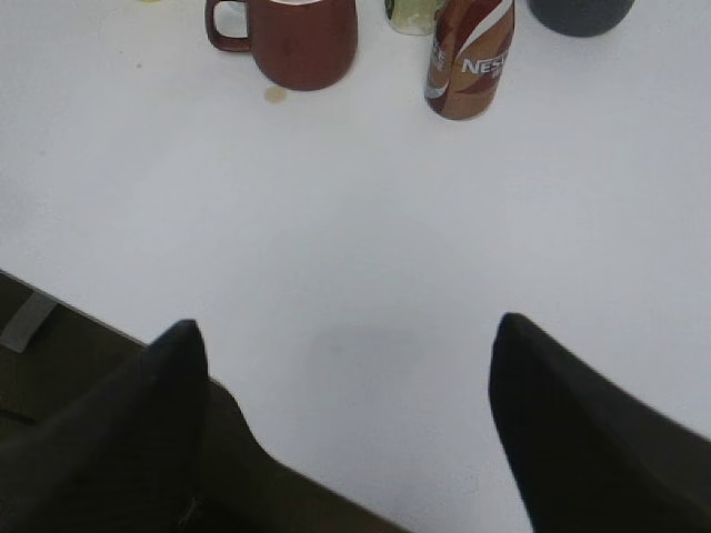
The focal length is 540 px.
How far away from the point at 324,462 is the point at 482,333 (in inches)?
4.99

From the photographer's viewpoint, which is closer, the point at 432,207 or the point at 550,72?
the point at 432,207

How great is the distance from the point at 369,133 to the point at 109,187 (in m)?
0.201

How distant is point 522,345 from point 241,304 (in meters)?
0.283

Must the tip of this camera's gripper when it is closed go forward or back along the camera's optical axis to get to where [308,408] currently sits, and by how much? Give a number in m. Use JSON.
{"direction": "forward", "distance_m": 0.211}

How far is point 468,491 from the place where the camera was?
310mm

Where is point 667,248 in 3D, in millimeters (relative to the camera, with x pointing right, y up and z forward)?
(216, -1, 385)

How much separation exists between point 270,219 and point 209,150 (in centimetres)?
8.1

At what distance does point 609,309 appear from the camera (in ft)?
1.189

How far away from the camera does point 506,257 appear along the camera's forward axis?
381 millimetres

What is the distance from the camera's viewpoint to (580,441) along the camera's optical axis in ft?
0.269

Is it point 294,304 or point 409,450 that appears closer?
point 409,450

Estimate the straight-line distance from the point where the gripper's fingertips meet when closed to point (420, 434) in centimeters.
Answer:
22.4

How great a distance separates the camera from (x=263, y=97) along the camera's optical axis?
452 mm

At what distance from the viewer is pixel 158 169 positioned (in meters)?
0.417

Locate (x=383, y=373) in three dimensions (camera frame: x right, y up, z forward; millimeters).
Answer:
(16, -80, 342)

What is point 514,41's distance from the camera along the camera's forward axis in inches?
19.13

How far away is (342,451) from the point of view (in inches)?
12.61

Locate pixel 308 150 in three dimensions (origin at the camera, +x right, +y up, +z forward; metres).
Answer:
(-0.039, 0.075, 0.426)

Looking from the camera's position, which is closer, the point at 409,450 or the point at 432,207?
the point at 409,450

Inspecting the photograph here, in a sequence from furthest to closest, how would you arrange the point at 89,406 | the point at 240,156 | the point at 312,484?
the point at 240,156
the point at 312,484
the point at 89,406

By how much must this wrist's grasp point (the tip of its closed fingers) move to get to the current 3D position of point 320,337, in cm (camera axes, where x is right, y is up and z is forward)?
(-2.3, -3.3, 23.2)

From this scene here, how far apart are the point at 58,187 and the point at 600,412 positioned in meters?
0.424

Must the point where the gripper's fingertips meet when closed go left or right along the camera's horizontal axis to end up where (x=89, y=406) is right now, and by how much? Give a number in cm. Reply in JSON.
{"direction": "left", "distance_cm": 4.0}

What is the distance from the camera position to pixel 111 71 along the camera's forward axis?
465 millimetres

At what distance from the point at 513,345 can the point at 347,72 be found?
1.308ft

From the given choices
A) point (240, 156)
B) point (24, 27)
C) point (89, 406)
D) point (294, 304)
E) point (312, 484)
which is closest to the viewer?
point (89, 406)
